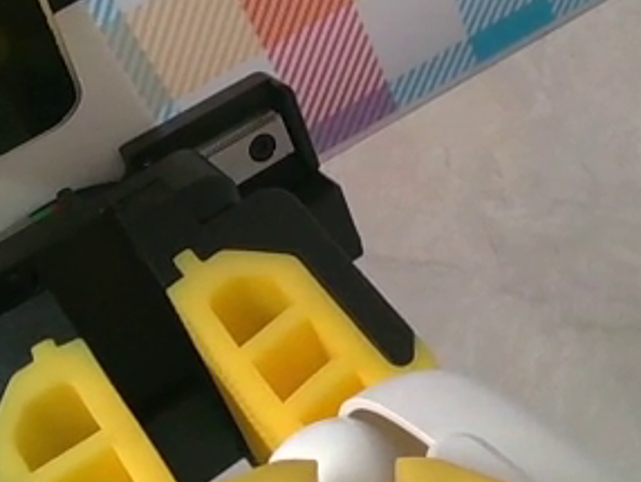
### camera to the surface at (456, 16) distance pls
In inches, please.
Around 30.9 in

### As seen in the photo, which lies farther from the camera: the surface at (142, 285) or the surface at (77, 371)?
The surface at (142, 285)

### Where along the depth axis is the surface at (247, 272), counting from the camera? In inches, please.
Around 5.3 in

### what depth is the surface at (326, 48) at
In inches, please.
Around 29.8 in

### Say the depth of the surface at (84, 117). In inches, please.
Around 6.1 in

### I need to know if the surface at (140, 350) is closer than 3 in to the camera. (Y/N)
N

